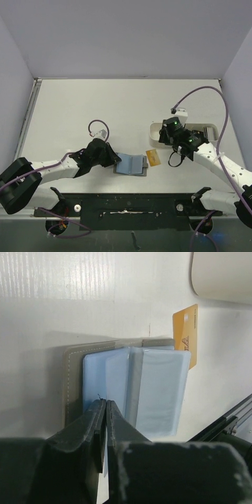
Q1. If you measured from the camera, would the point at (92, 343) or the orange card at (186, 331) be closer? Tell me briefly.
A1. Should be the point at (92, 343).

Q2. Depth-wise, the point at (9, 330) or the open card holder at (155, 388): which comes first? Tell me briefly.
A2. It's the point at (9, 330).

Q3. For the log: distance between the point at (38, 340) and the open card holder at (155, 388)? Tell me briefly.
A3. ~11.2 cm

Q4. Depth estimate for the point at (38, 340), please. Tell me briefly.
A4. About 13.5 cm from the camera.

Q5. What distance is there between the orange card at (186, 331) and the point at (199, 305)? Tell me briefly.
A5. Around 3.9 cm, point to point.

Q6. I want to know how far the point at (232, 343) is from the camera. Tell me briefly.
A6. I'd estimate 38.3 cm.

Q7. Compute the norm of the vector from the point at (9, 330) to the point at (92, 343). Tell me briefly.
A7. Around 6.3 cm.

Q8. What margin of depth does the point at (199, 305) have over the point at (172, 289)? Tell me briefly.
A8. Close to 4.7 cm.

